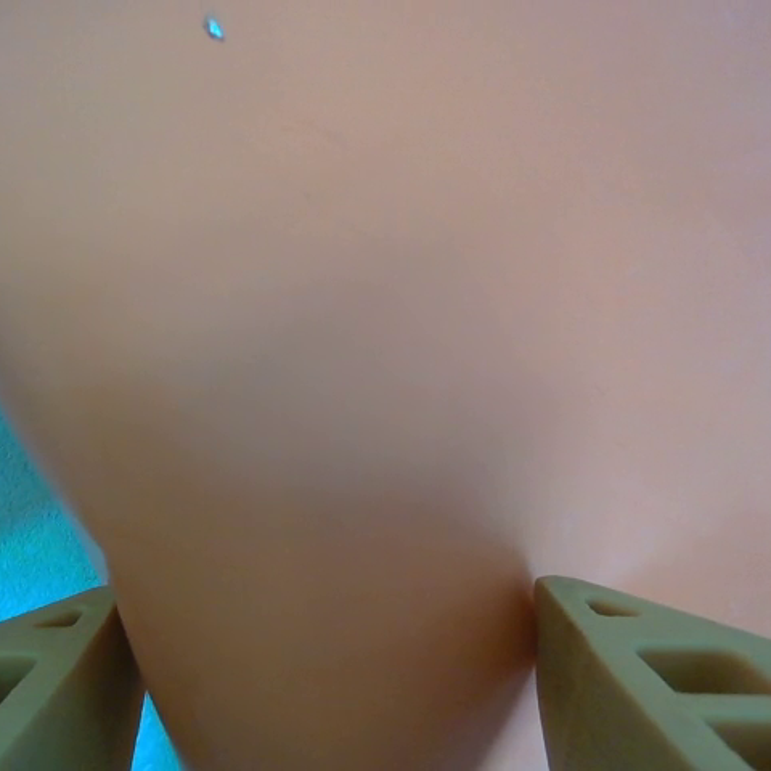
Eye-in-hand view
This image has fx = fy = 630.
- Say how far the tool tip is from the orange paper seen at (349,322).
A) 7.6 centimetres B) 4.3 centimetres
- B
